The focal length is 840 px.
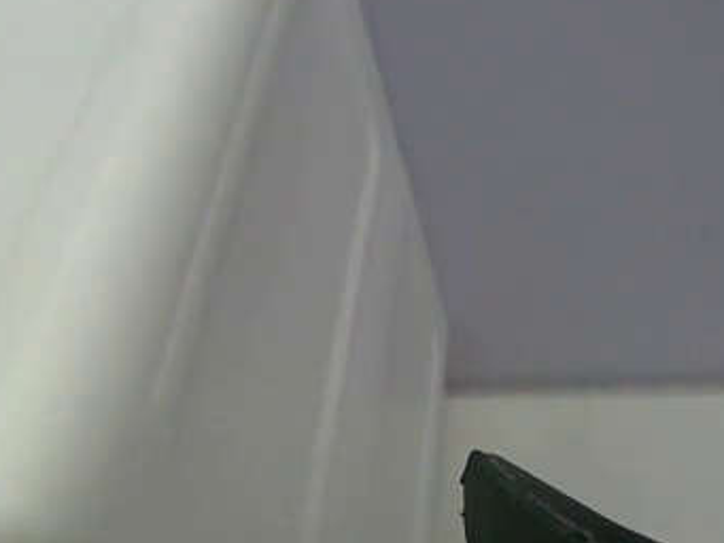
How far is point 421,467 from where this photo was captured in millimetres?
529

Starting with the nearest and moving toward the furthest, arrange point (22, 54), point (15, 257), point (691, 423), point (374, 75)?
point (15, 257), point (22, 54), point (374, 75), point (691, 423)

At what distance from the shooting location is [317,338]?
345 millimetres

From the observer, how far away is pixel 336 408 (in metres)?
0.363

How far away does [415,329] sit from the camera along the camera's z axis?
537 millimetres

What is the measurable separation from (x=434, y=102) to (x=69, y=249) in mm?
339

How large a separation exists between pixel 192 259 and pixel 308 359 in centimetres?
10.2

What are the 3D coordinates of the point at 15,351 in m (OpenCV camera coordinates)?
(-0.090, 0.020, 0.208)

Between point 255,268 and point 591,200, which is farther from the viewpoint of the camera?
point 591,200

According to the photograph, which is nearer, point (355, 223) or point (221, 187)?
point (221, 187)

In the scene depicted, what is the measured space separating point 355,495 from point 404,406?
116 millimetres

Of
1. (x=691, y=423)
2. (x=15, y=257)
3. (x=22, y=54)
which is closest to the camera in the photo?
(x=15, y=257)

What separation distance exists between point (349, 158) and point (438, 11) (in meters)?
0.121

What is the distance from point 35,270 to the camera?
22.9 centimetres

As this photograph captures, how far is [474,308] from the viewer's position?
67.0cm

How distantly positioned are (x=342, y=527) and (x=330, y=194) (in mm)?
149

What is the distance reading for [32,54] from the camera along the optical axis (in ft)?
1.060

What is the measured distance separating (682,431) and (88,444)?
593 mm

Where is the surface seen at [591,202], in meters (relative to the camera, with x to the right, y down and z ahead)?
(0.147, -0.043, 0.579)

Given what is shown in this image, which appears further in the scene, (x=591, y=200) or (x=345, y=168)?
(x=591, y=200)

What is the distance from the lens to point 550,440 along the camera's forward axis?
709 mm

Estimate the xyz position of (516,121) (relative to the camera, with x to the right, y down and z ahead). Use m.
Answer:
(0.092, -0.089, 0.537)

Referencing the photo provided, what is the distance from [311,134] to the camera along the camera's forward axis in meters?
0.362
